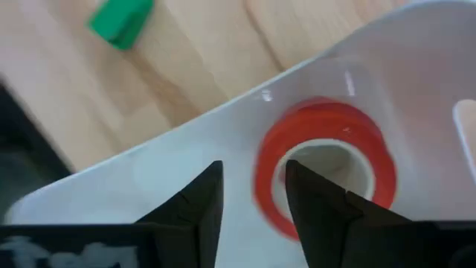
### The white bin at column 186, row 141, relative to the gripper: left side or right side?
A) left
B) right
A) left

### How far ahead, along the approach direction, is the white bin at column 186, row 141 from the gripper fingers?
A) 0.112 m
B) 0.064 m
B) 0.064 m

